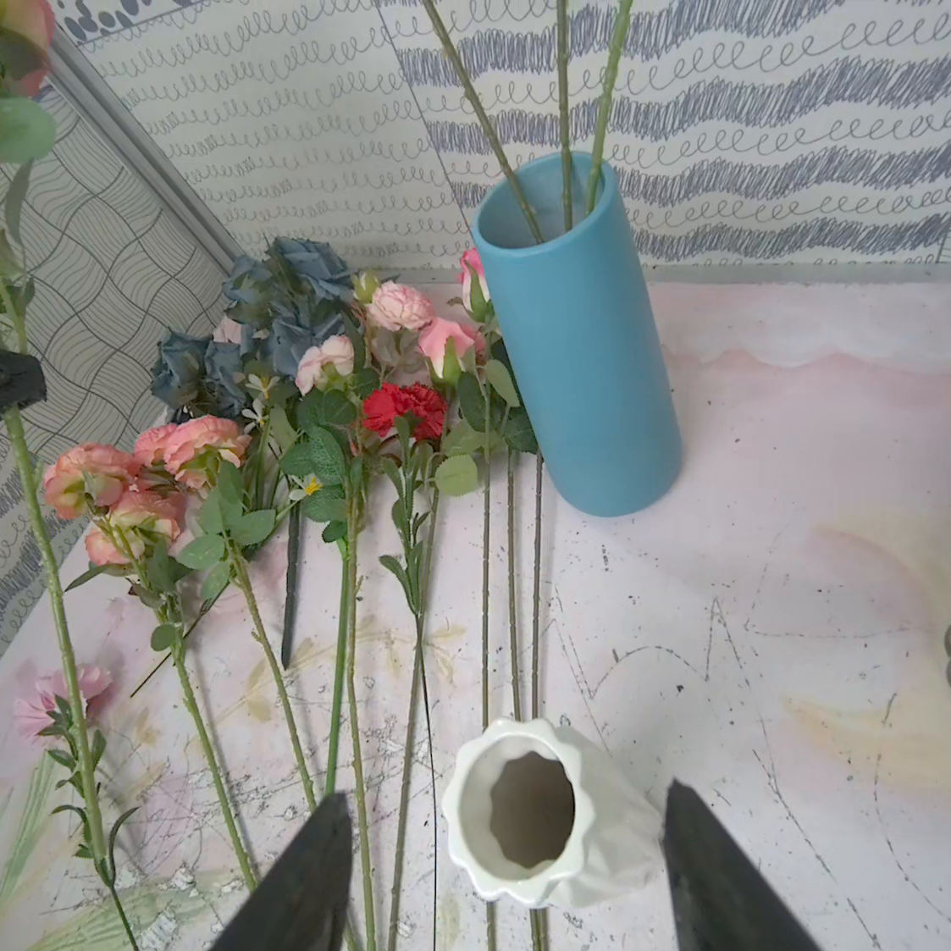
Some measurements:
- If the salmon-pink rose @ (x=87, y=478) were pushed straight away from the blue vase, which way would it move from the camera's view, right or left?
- Left.
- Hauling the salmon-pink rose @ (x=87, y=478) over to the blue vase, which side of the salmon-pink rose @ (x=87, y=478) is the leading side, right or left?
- Right.
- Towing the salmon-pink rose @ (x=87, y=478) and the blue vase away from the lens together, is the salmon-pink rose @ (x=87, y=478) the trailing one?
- No.
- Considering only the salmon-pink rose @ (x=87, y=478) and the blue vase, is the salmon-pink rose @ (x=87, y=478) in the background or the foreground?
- The background.
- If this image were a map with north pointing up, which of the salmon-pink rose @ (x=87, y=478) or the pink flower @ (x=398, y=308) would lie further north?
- The pink flower.
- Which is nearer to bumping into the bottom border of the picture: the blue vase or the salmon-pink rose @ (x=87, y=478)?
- The salmon-pink rose.
